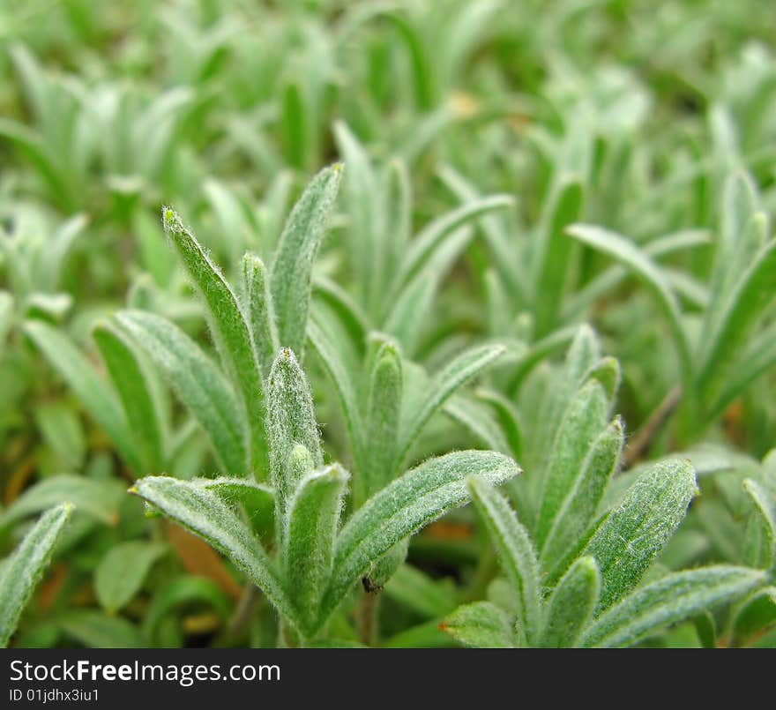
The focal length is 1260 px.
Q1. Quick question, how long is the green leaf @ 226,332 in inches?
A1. Roughly 1.0 inches.

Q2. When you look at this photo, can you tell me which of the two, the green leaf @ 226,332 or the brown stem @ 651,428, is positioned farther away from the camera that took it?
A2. The brown stem is the farther one.

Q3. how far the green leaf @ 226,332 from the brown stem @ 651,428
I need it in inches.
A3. Looks like 2.5 inches.

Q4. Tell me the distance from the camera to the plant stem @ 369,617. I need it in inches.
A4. Close to 5.3 inches.

